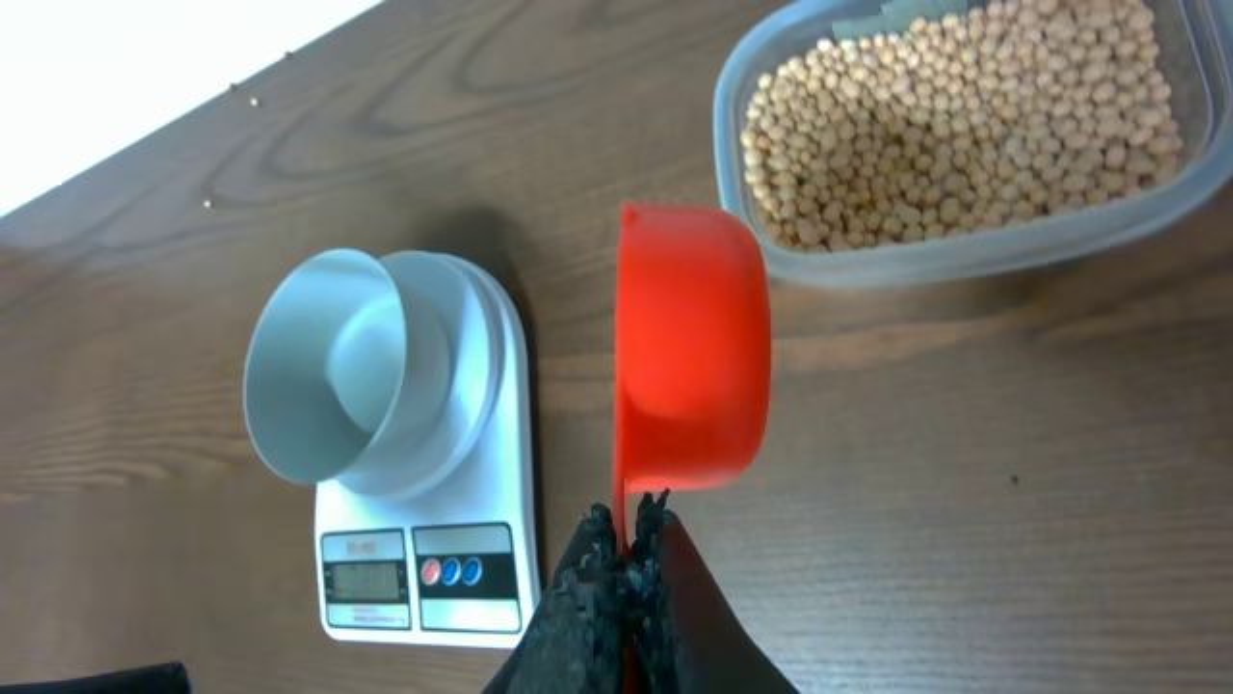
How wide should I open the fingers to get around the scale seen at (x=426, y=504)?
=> 5.4 inches
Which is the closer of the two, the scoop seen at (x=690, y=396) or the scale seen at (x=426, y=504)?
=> The scoop
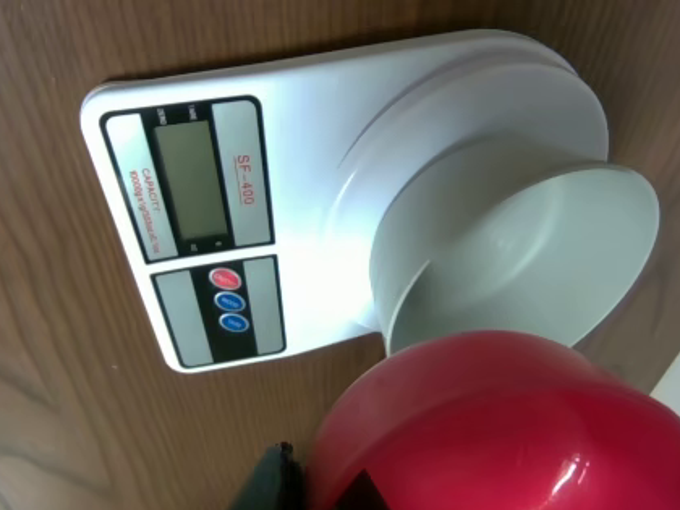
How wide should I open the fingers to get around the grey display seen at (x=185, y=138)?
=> 0.7 inches
